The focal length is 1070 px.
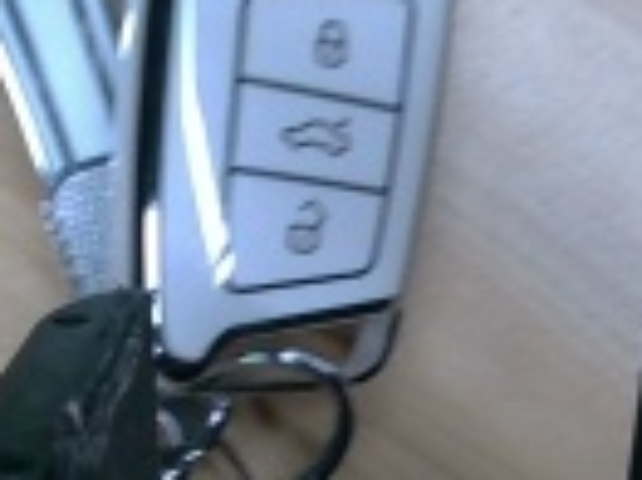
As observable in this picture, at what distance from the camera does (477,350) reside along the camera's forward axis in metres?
0.144

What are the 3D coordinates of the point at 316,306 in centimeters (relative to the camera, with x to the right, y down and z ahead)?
(-0.1, 0.8, 12.3)

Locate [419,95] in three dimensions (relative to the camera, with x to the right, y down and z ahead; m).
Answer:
(0.012, -0.017, 0.131)

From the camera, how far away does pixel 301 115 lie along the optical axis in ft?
0.405

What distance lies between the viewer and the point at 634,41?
5.95 inches

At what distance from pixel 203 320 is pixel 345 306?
18 mm

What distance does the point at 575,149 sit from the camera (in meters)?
0.149

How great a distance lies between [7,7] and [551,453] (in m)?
0.090

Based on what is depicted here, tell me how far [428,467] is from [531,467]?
14 millimetres

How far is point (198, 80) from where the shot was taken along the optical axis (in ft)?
0.389

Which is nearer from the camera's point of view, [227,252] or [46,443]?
[46,443]

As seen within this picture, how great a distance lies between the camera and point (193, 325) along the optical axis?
0.117 meters

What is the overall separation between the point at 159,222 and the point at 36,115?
0.083 ft

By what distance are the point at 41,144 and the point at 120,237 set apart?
0.019m

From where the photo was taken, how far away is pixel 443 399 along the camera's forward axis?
143 mm

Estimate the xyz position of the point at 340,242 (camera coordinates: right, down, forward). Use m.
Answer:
(0.002, 0.001, 0.125)

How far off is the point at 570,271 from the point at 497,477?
0.098 ft

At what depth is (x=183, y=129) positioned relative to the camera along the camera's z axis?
0.386 feet

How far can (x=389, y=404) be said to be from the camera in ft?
0.465
